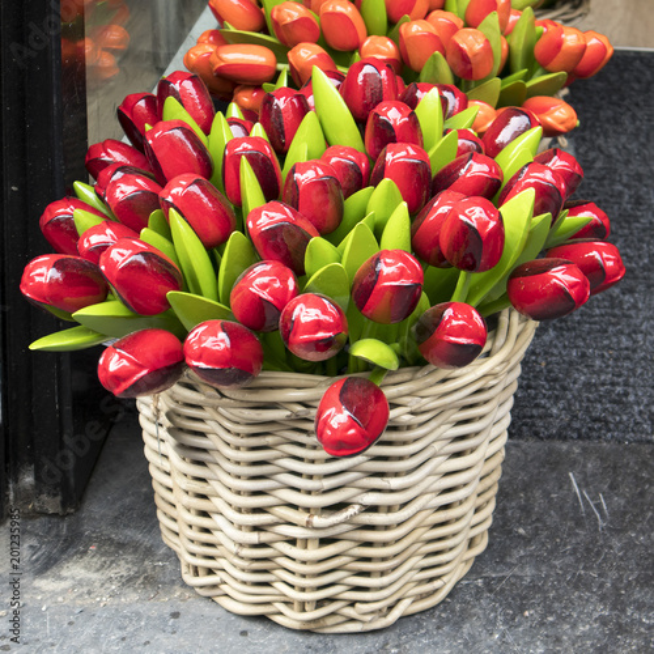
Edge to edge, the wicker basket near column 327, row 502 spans twenty-six centimetres.
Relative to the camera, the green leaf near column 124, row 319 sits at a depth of ninety-one centimetres.
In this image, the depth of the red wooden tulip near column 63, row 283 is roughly ninety-one centimetres.
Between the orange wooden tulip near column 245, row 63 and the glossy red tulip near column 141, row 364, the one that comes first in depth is the glossy red tulip.
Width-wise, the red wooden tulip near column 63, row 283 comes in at four centimetres.
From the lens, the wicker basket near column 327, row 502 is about ninety-five centimetres away.
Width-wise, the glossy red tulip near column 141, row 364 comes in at four centimetres.
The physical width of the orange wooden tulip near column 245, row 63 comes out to four centimetres.
